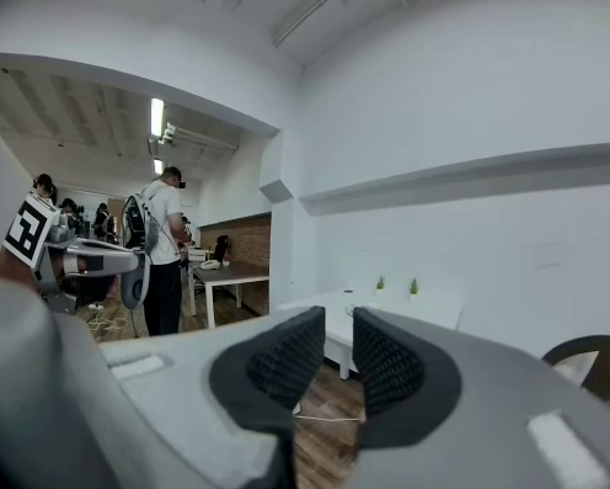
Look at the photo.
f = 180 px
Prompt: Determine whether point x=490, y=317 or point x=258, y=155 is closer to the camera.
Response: point x=490, y=317

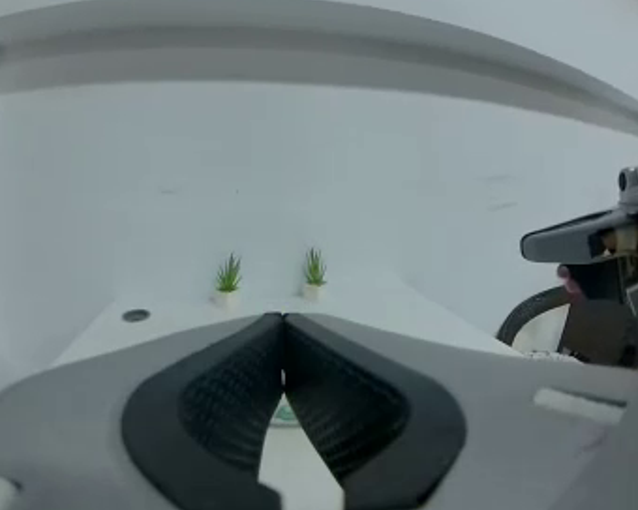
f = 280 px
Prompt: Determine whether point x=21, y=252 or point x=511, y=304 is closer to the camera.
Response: point x=21, y=252

